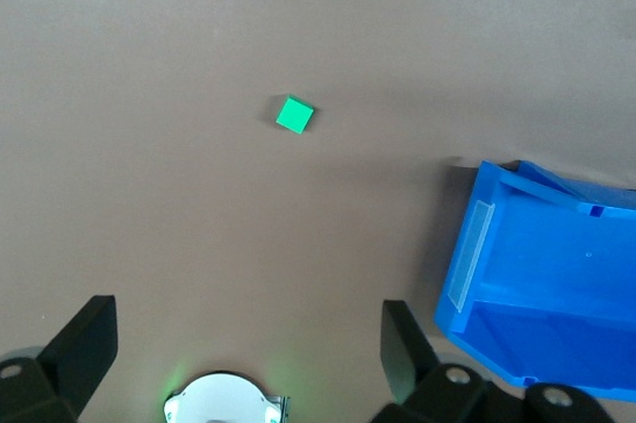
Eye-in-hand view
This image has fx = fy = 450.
**To grab the green block, do I steer left or right?**
right

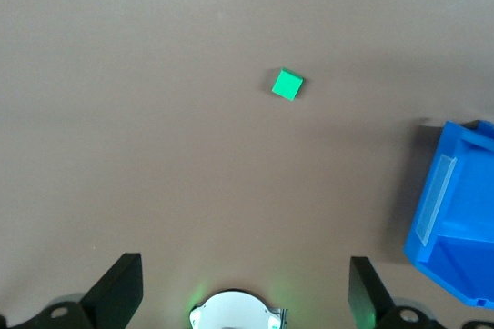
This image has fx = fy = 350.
**To grab the green block, do I steer left or right?**
right

